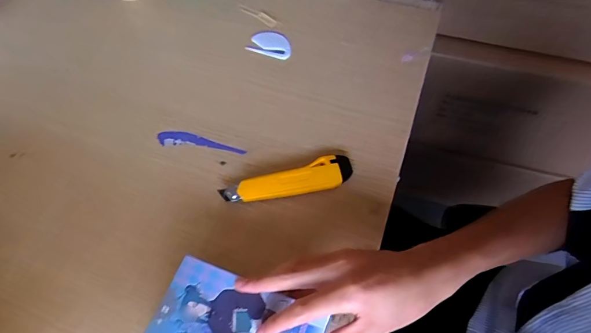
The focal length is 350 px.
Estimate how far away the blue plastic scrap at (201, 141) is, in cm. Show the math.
Edges: (157, 140), (244, 149)
True size parallel to the image plane ≈ 11.5 cm
Size in pixels = √((244 - 157)² + (149 - 140)²) = 87 px
Depth = focal length · true size / size in pixels = 350 · 11.5 / 87 = 46.3 cm
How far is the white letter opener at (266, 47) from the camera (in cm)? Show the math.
Edges: (250, 38), (291, 50)
True size parallel to the image plane ≈ 6.5 cm
Size in pixels = √((291 - 250)² + (50 - 38)²) = 43 px
Depth = focal length · true size / size in pixels = 350 · 6.5 / 43 = 52.9 cm
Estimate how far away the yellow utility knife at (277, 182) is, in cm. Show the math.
Edges: (227, 201), (351, 164)
True size parallel to the image plane ≈ 15.6 cm
Size in pixels = √((351 - 227)² + (201 - 164)²) = 129 px
Depth = focal length · true size / size in pixels = 350 · 15.6 / 129 = 42.3 cm
